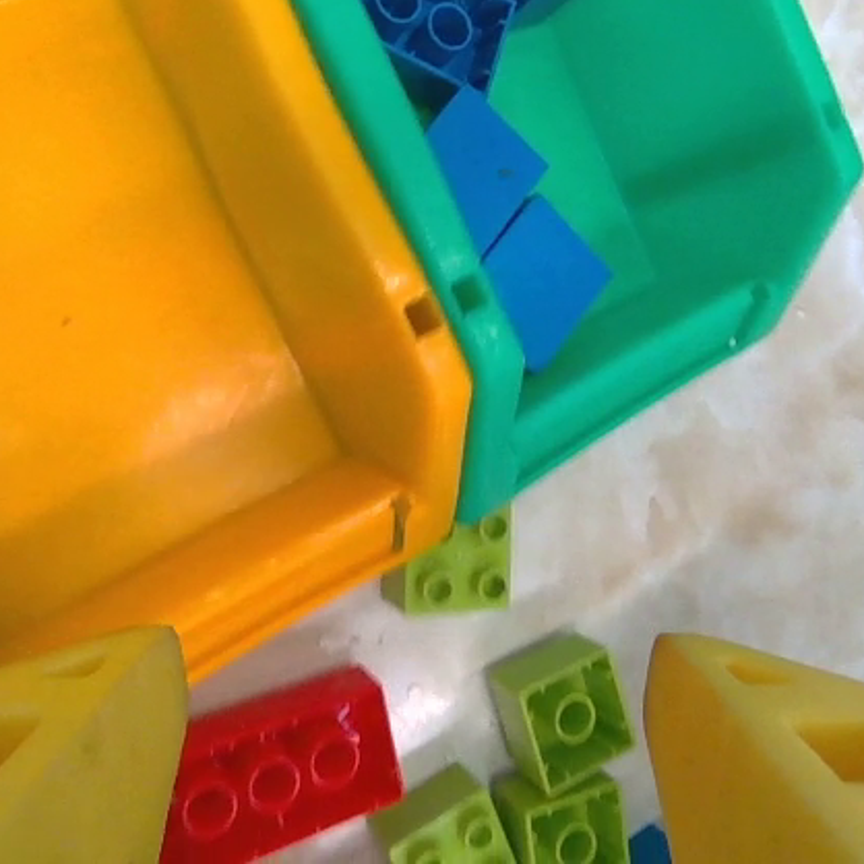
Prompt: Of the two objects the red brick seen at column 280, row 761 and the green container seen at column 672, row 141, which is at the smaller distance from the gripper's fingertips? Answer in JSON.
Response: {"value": "red brick"}

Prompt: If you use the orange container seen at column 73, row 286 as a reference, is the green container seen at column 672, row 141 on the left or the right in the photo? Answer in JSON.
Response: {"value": "right"}

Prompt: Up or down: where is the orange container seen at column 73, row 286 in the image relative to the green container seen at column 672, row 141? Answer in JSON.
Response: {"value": "down"}

